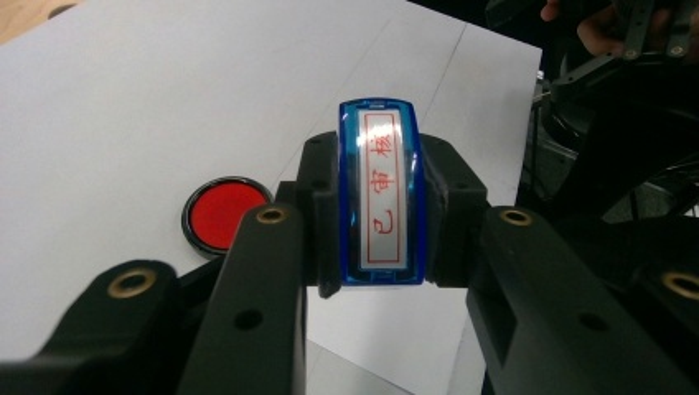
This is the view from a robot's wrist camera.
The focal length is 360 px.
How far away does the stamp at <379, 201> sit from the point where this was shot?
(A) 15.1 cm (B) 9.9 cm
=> (B) 9.9 cm
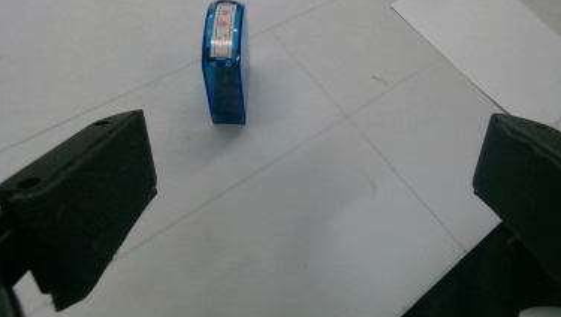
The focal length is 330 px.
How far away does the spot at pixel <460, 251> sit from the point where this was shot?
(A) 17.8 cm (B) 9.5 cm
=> (A) 17.8 cm
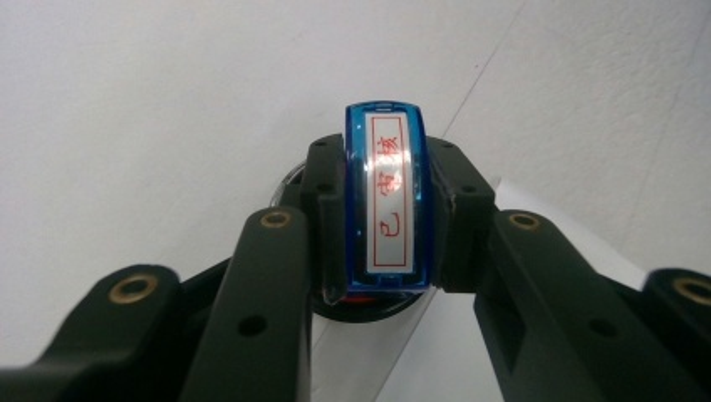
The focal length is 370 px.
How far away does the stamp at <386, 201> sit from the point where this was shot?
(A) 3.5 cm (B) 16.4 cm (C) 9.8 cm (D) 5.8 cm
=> (C) 9.8 cm
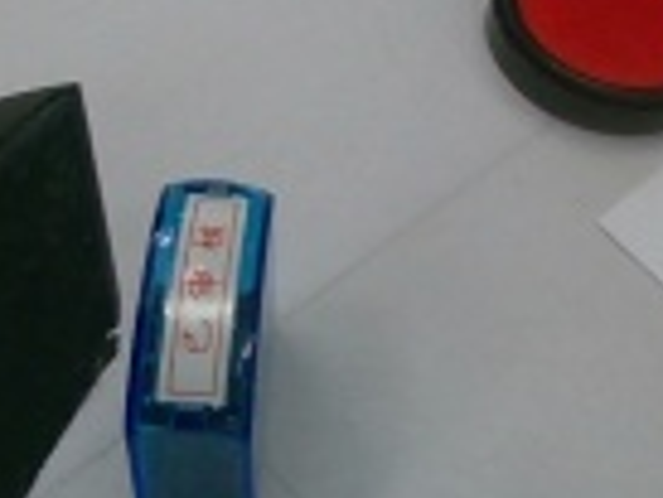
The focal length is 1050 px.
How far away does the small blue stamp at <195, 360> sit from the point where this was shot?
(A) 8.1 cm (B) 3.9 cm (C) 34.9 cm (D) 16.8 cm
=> (D) 16.8 cm
